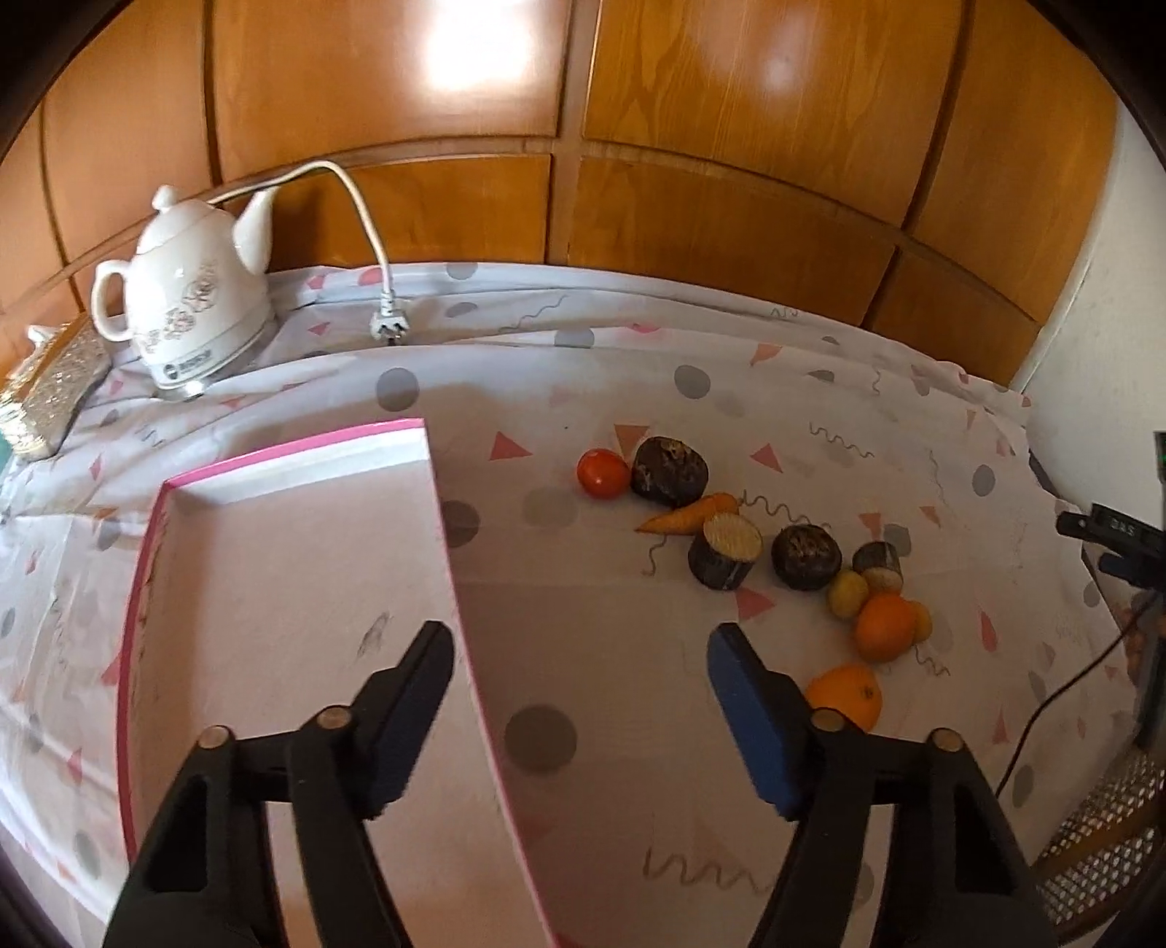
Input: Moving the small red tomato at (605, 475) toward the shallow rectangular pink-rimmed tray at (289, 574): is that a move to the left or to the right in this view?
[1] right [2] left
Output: [2]
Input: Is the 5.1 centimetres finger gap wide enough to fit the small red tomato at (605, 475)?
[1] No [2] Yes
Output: [2]
